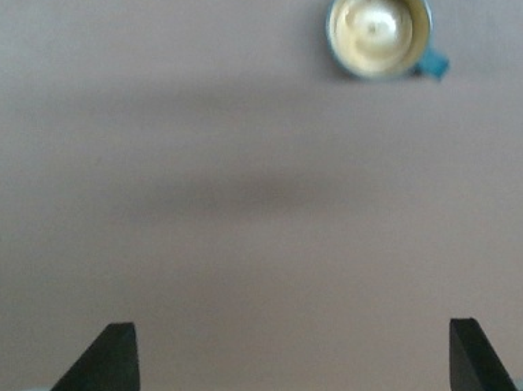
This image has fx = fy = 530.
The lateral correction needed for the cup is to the right.
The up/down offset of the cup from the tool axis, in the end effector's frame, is 12.4 cm up.
